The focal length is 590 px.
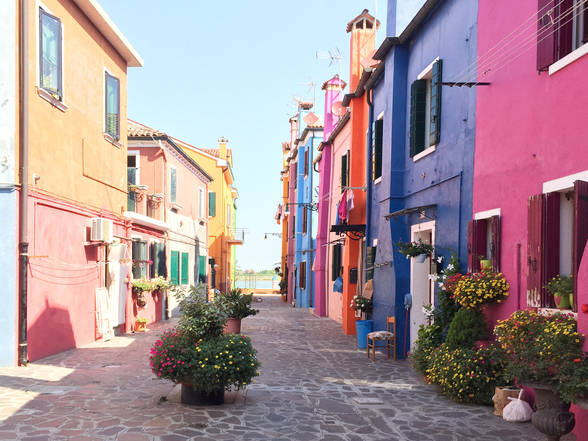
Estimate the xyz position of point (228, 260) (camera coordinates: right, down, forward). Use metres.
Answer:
(-4.58, 2.79, 41.24)

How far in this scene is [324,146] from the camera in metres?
23.7

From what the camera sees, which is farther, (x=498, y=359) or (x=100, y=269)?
(x=100, y=269)

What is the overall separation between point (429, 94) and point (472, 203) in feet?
10.9

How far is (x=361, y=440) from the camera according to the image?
6.16 metres

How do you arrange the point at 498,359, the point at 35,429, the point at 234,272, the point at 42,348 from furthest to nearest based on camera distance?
1. the point at 234,272
2. the point at 42,348
3. the point at 498,359
4. the point at 35,429

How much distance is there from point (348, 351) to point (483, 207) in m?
5.49

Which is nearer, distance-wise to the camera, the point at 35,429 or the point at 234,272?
the point at 35,429

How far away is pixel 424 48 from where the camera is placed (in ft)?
37.0

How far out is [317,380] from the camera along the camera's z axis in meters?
9.35

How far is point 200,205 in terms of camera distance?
90.9ft

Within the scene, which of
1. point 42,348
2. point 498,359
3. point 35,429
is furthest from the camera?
point 42,348

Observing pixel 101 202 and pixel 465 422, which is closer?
pixel 465 422

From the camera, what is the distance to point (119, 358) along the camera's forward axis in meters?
11.3

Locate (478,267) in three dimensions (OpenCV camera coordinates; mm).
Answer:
(2571, 646, 8318)

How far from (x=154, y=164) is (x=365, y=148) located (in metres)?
7.24

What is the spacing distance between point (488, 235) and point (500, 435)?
9.88 feet

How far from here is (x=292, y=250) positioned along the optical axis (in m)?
35.8

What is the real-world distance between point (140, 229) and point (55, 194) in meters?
6.17

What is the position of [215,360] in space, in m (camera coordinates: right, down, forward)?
(-0.94, 1.67, 7.08)

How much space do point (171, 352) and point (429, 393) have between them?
12.1 feet

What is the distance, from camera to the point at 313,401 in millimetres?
7842

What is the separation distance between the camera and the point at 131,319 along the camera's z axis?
16.0m
